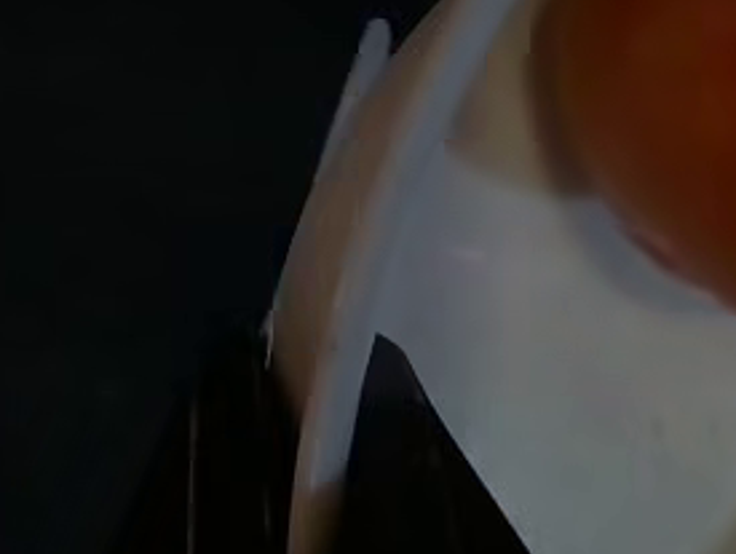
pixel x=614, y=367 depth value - 15 centimeters.
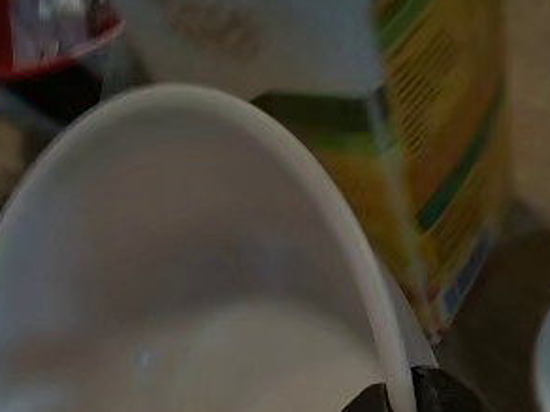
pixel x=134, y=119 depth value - 15 centimeters.
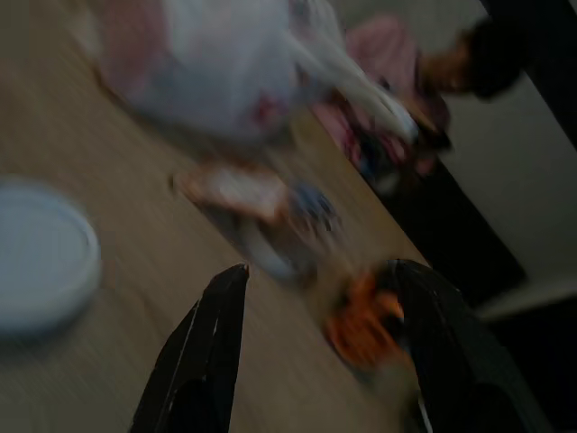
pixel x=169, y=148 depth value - 32 centimeters.
